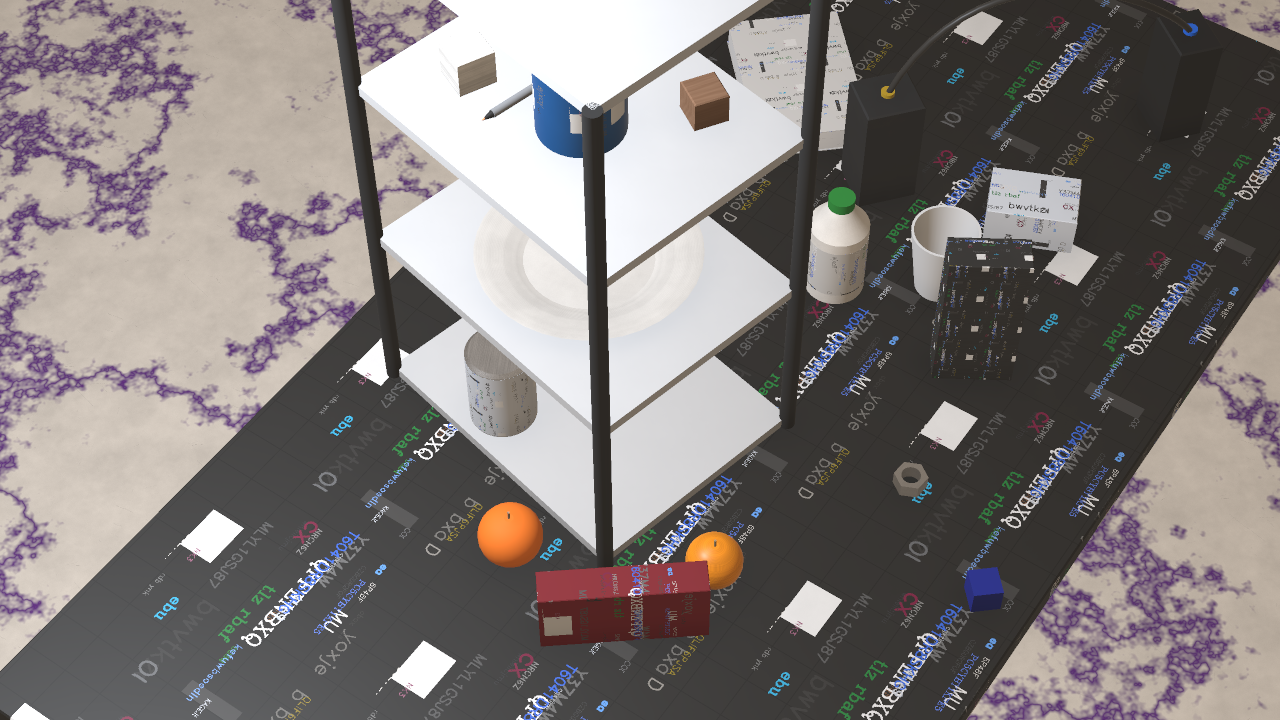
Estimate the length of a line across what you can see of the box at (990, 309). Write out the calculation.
True size ≈ 9.6 cm
Opposite edges: (937, 301), (1024, 315)
Size in pixels = √((1024 - 937)² + (315 - 301)²) = 88 px
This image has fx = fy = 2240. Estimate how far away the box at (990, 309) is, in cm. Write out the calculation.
Depth = focal length × true size / size in pixels = 2240 × 9.6 / 88 = 244.4 cm
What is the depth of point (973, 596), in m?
2.285
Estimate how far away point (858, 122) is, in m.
2.574
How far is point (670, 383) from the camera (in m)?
2.202
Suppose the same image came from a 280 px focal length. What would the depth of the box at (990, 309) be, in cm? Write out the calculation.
Depth = focal length × true size / size in pixels = 280 × 9.6 / 88 = 30.5 cm
